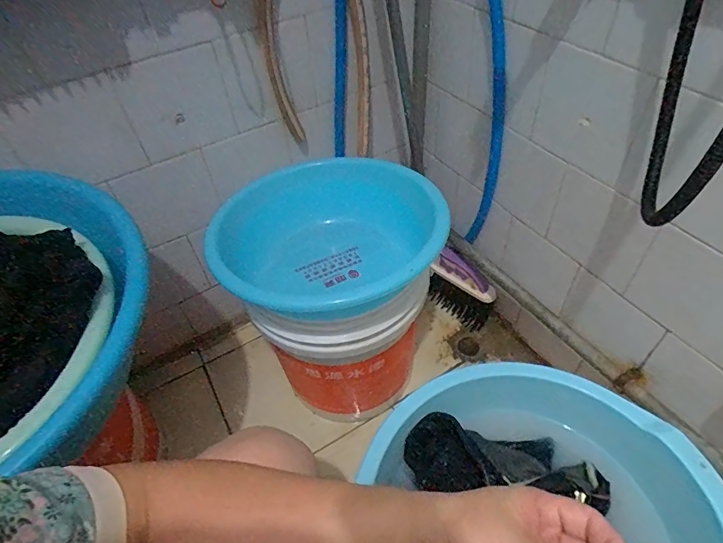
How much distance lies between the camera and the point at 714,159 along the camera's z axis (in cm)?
34.5

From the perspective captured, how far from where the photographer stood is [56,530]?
252 mm

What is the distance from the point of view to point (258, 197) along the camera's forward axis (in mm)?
730

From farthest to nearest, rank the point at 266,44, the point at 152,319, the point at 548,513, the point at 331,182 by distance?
the point at 152,319 > the point at 331,182 > the point at 266,44 > the point at 548,513

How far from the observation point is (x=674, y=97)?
0.453 meters

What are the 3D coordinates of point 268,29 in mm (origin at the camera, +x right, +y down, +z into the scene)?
(-137, -357, 663)

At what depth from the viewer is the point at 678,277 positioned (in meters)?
0.581

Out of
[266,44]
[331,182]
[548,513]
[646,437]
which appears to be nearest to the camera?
[548,513]

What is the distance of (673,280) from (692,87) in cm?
25.4

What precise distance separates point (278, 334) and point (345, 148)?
0.415 m

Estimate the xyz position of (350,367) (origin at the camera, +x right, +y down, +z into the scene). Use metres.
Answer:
(-0.017, 0.151, 0.710)

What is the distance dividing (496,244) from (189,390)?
2.362 feet

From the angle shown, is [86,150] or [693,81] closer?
[693,81]

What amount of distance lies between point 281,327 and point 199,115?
0.379 m

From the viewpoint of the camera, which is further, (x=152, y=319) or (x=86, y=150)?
(x=152, y=319)

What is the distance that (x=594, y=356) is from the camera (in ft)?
2.387

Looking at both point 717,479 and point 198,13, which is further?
point 198,13

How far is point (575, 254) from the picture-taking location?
0.718m

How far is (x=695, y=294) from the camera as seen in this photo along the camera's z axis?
572 millimetres

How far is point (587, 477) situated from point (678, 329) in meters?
0.253

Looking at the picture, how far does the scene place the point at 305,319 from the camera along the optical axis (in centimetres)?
60.2

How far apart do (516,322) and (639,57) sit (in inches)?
22.49

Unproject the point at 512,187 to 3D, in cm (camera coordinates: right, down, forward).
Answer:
(25.8, -14.4, 77.2)
